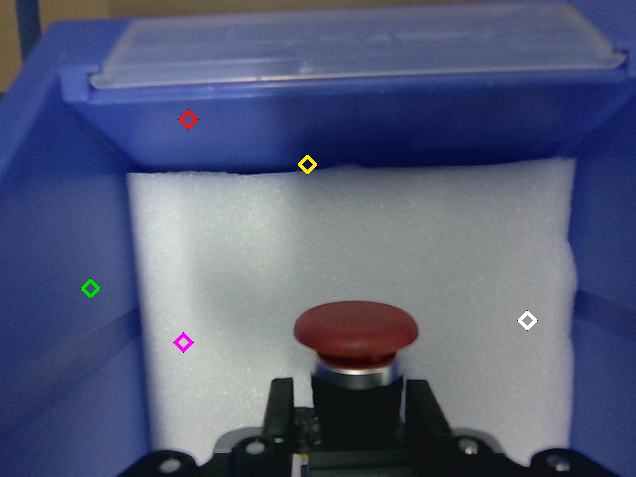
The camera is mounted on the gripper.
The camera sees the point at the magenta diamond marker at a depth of 18.3 centimeters.
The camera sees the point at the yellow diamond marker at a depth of 17.8 centimeters.
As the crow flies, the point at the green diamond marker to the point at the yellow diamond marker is 8.8 centimeters.
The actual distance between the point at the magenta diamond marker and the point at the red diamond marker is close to 8.7 centimeters.
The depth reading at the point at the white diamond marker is 18.3 centimeters.
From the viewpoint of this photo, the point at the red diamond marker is 14.9 centimeters away.
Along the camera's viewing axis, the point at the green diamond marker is 14.9 centimeters out.
